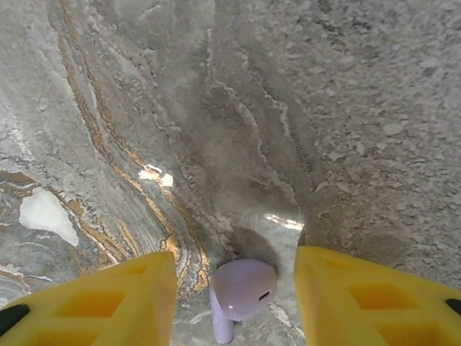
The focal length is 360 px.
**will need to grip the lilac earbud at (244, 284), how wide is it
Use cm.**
1.4 centimetres

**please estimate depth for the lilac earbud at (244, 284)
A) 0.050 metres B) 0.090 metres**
B)

